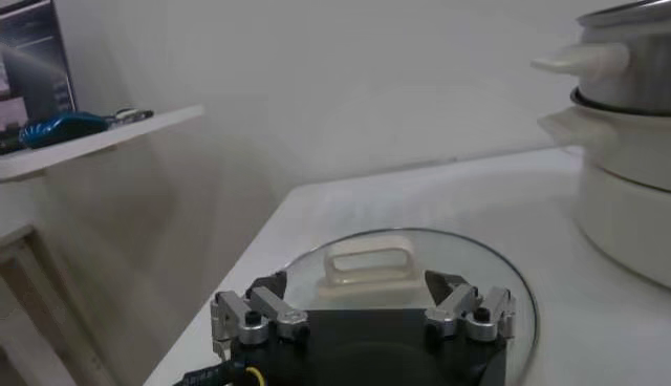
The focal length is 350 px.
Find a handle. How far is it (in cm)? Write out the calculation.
Position in the image: (358, 247)
Opposite edges: (324, 263), (413, 256)
Span in pixels = √((413 − 324)² + (263 − 256)²) = 89 px
Real span ≈ 8.3 cm
Depth = focal length × real span / span in pixels = 350 × 8.3 / 89 = 32.6 cm
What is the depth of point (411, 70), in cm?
62.3
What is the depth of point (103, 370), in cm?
113.1
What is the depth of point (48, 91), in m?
0.656
